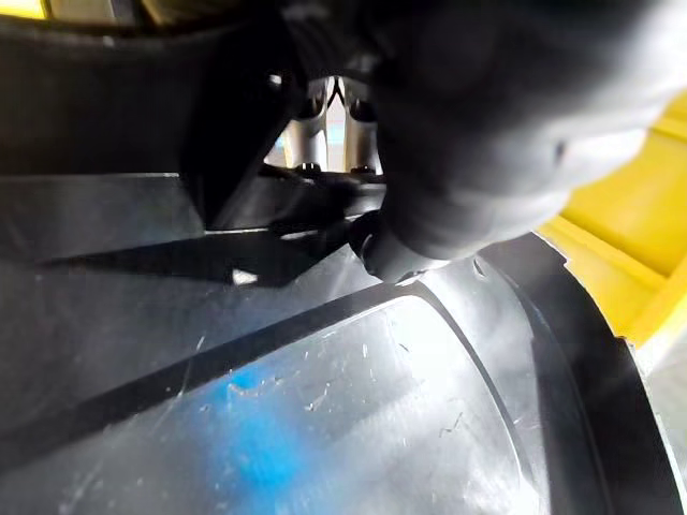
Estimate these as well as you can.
Comparing point [608, 30] with point [64, 263], the object at greater depth is point [64, 263].
Of point [267, 280] and point [225, 435], the camera is farther from point [267, 280].
Seen from the camera, point [363, 218] lies at a depth of 114mm.
From the viewpoint of this photo, point [156, 200] is 88mm away.
